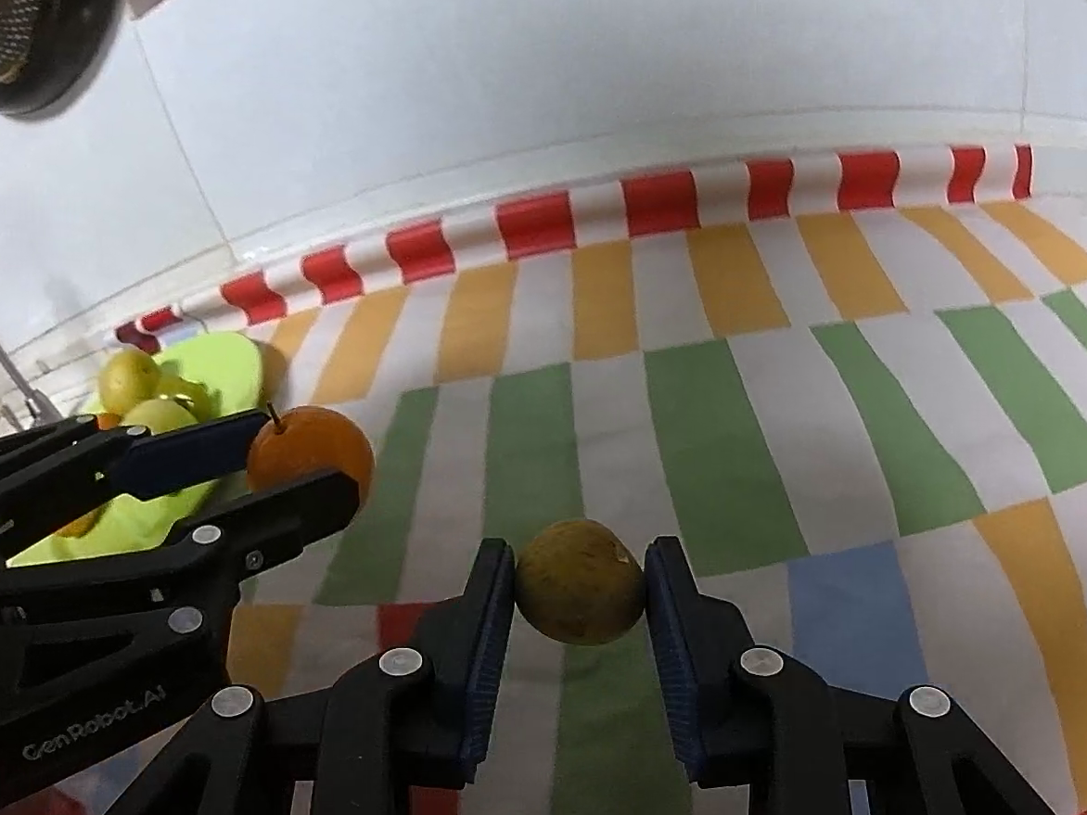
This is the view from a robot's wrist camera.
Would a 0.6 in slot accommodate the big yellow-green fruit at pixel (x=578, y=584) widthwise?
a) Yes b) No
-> b
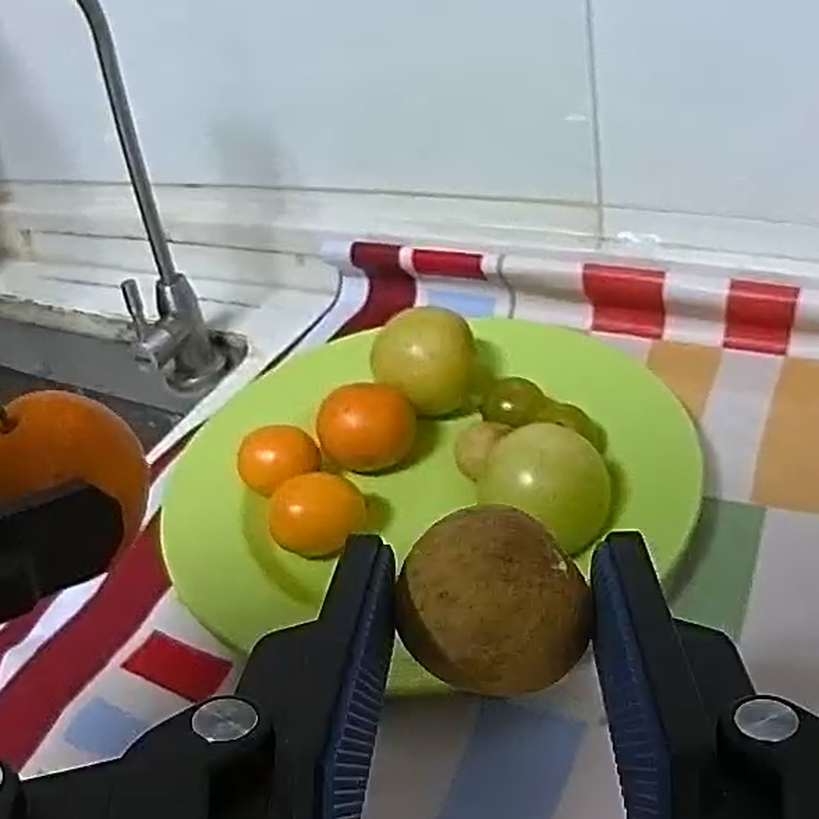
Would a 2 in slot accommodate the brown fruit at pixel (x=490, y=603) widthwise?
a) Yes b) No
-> a
